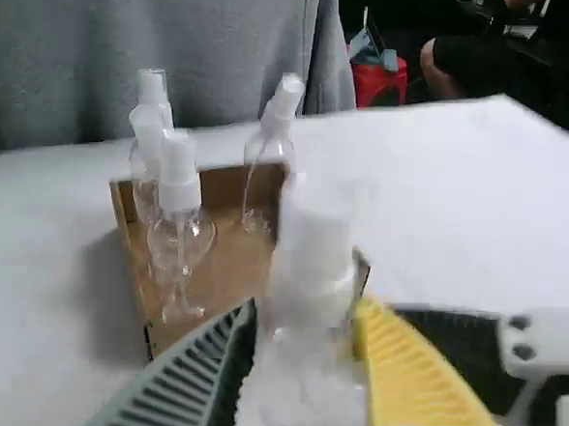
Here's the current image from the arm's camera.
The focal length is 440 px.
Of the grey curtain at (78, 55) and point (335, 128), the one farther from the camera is point (335, 128).
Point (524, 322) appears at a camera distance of 12 cm.
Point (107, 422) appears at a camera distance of 8 cm.
